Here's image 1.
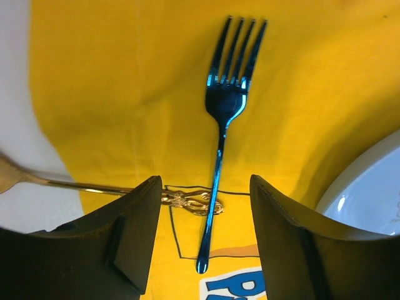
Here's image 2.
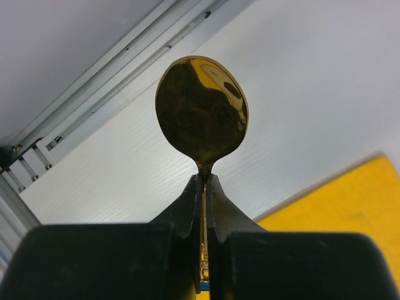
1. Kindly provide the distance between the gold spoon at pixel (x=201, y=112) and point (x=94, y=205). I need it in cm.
Approximately 24.8 centimetres.
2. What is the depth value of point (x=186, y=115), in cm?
Close to 12.6 centimetres.
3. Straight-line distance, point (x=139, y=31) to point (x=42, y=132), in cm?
The distance is about 19.1 centimetres.
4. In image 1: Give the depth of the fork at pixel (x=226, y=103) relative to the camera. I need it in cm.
It's roughly 13.8 centimetres from the lens.
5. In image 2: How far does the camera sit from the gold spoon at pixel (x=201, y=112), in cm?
12.5 centimetres from the camera.
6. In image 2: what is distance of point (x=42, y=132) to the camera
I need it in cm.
Somewhere near 32.7 centimetres.
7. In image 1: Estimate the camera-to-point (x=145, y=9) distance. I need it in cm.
It's roughly 10.8 centimetres from the lens.
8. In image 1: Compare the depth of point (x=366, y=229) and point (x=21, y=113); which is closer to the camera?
Point (x=21, y=113), it seems.
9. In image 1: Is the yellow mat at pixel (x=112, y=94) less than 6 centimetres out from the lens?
no
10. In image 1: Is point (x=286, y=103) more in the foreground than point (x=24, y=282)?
no
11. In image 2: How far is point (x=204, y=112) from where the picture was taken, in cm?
I'd estimate 12.5 centimetres.
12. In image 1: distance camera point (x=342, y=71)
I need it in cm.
Depth: 13.1 centimetres.
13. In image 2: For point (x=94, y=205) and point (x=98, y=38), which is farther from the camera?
Point (x=94, y=205) is deeper.
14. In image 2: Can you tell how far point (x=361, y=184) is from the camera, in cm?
Around 24.9 centimetres.
